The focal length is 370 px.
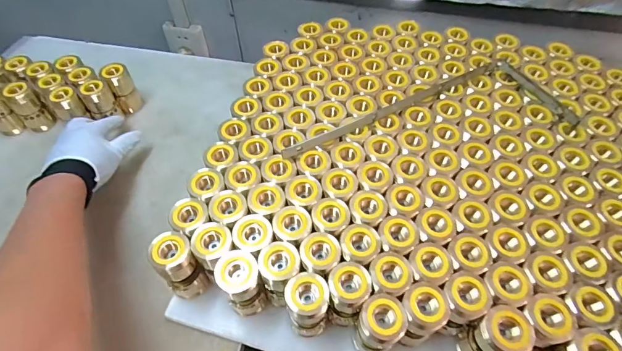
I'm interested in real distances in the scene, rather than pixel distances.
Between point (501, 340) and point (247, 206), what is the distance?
0.886ft

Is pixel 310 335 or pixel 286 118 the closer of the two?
pixel 310 335

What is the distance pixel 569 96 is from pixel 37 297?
0.620 m

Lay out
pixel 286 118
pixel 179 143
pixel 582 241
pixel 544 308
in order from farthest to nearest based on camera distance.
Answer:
pixel 179 143 → pixel 286 118 → pixel 582 241 → pixel 544 308

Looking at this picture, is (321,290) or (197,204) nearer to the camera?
(321,290)

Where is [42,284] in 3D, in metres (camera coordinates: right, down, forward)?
(-0.202, 0.082, 0.277)

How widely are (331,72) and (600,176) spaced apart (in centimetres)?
34.9

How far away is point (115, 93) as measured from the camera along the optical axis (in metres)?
0.574

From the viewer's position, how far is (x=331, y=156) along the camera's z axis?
1.440 ft

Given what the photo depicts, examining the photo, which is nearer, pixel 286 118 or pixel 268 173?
pixel 268 173

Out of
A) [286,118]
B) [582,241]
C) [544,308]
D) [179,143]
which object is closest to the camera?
[544,308]

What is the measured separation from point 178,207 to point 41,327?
15.7 centimetres

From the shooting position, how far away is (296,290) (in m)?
0.345

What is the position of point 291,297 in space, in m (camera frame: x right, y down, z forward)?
(-0.018, 0.113, 0.341)

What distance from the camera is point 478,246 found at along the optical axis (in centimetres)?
36.9

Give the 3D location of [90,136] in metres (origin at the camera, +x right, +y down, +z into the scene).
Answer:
(-0.291, -0.052, 0.487)

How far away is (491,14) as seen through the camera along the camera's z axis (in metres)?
0.667

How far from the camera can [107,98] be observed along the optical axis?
0.560 metres

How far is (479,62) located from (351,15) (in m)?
0.287

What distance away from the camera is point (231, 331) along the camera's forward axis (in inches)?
15.89

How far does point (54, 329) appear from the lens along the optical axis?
0.867 ft

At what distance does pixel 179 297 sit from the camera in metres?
0.429

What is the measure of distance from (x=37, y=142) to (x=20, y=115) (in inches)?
1.78
